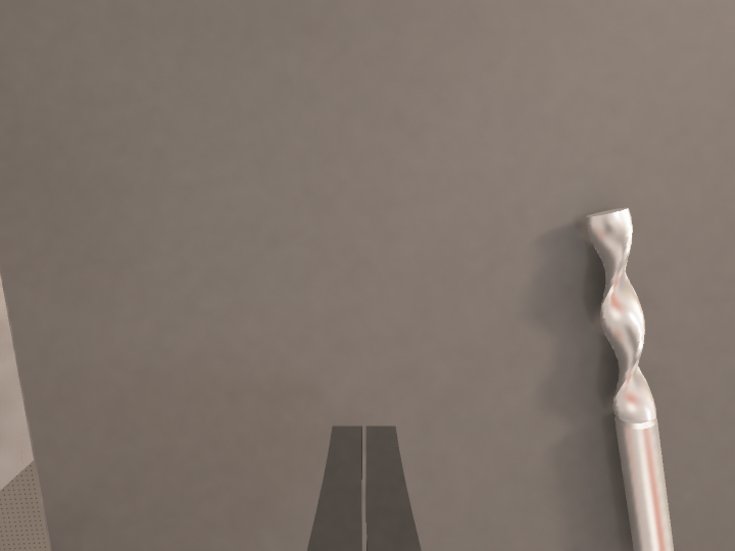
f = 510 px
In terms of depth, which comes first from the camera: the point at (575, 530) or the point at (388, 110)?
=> The point at (388, 110)
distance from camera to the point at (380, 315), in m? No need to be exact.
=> About 0.16 m
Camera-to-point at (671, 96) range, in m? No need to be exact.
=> About 0.15 m
